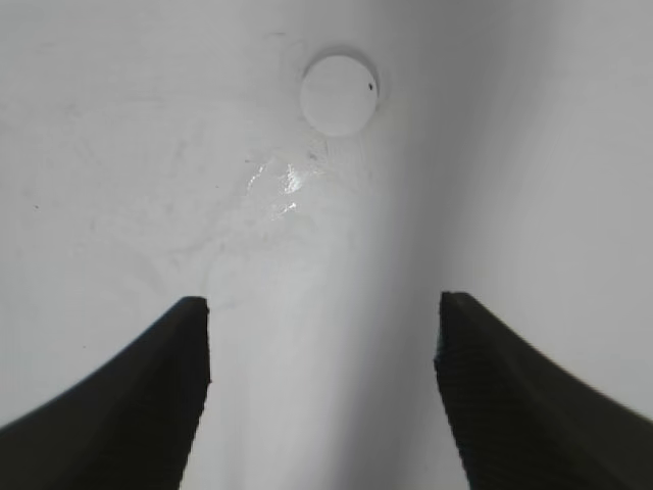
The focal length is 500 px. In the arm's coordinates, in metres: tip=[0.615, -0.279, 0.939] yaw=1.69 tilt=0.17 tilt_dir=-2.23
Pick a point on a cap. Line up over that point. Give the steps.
Cap: at (341, 94)
Spot straight below the gripper: (354, 187)
Offset right in the picture ≈ -0.007 m
Offset up in the picture ≈ 0.048 m
Picture right, in the arm's axes = (cos(yaw), sin(yaw)) = (cos(1.69), sin(1.69)) = (-0.119, 0.993)
Picture up, in the arm's axes = (-sin(yaw), cos(yaw)) = (-0.993, -0.119)
Move = offset right * picture right + offset up * picture up = -0.007 * (-0.119, 0.993) + 0.048 * (-0.993, -0.119) = (-0.047, -0.013) m
Goal = tip + move = (0.615, -0.279) + (-0.047, -0.013) = (0.568, -0.292) m
Length of the move = sqrt((-0.047)^2 + (-0.013)^2) = 0.049 m
Lined up to begin with (within 0.02 m)? 0.049 >= 0.02, so no
